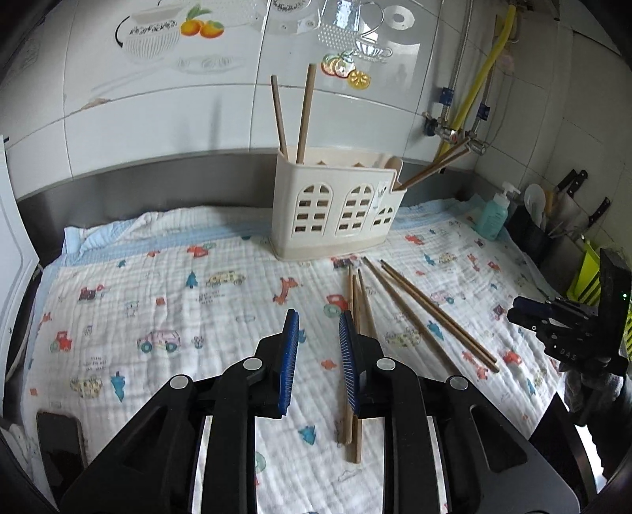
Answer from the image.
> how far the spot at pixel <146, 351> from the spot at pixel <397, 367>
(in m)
0.247 metres
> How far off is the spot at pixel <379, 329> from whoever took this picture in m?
0.275 metres
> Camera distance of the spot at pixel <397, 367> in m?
0.070 metres
